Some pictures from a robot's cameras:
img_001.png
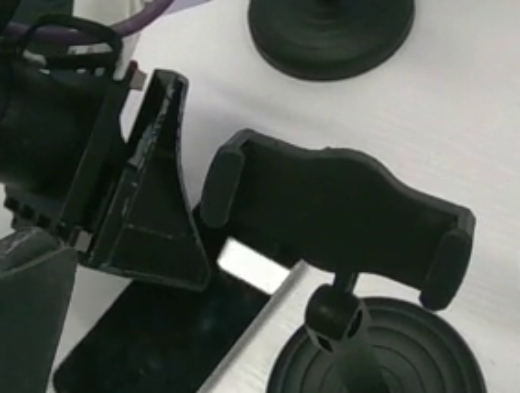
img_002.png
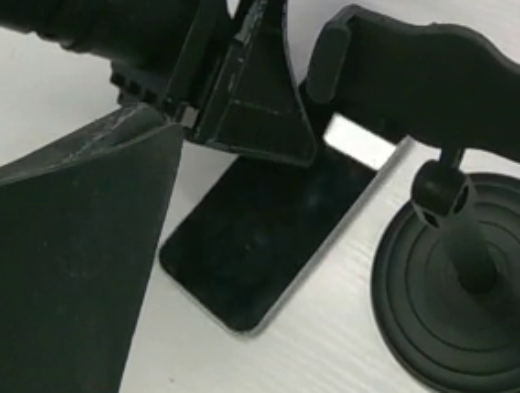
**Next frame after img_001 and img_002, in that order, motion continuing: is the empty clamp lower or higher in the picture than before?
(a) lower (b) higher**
b

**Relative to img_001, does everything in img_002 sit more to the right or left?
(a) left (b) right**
b

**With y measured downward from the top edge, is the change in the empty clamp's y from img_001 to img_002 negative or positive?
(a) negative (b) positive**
a

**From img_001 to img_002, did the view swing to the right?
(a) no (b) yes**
a

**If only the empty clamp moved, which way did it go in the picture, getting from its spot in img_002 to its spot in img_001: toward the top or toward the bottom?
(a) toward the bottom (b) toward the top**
a

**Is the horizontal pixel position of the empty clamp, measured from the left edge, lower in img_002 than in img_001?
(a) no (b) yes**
a

